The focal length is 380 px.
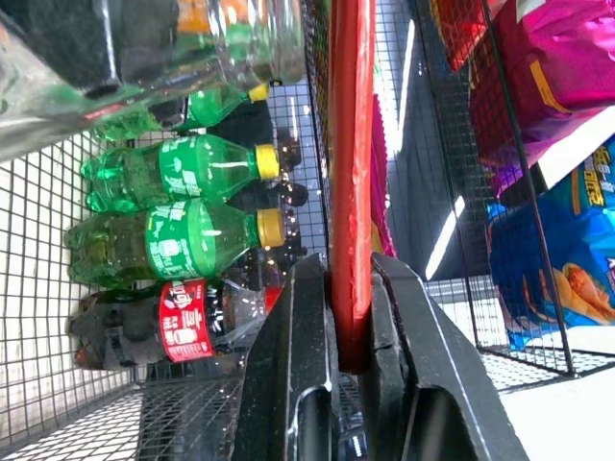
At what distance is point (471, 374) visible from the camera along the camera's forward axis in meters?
0.061

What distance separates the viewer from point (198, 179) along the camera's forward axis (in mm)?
311

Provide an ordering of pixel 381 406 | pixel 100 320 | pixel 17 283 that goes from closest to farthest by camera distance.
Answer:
pixel 381 406, pixel 17 283, pixel 100 320

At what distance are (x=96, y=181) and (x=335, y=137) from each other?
309 mm

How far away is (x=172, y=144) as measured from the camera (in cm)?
31.4

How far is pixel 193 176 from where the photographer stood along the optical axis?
0.310 metres

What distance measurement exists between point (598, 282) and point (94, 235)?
34.5 cm

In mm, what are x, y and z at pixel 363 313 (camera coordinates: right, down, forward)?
(11, 15, 70)

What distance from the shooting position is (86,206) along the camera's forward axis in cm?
32.3

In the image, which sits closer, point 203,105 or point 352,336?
point 352,336

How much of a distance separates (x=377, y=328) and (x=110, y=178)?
1.012 feet

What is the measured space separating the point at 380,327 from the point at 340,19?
0.053 m

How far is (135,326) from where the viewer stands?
27.5cm

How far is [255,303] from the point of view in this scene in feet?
0.979

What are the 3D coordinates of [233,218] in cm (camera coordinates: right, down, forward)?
(-5.4, -1.0, 30.0)

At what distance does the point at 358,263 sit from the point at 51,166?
0.968ft

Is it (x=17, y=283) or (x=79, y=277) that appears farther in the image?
(x=79, y=277)

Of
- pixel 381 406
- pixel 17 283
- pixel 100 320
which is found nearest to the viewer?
pixel 381 406

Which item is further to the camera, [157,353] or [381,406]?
[157,353]

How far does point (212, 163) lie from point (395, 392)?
0.923 ft

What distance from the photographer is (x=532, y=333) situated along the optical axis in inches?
12.10

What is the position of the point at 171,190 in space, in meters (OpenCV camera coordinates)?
(-0.108, -0.033, 0.313)

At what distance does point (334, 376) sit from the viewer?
0.200 ft
